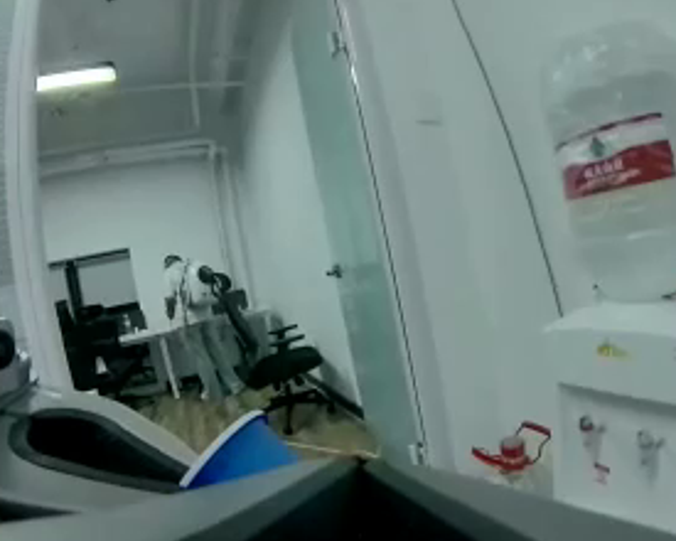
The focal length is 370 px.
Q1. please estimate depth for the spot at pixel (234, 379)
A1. The spot at pixel (234, 379) sits about 326.3 cm away.

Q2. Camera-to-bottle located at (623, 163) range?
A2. It's roughly 45.5 cm from the lens.

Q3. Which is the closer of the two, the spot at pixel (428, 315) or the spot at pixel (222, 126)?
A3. The spot at pixel (428, 315) is closer to the camera.

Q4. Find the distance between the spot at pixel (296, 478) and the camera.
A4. About 9.4 cm.

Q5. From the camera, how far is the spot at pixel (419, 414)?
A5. Depth: 105.8 cm.

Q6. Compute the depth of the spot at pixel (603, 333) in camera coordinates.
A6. Looks like 49.6 cm.

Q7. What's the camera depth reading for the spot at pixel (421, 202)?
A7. Depth: 107.9 cm.

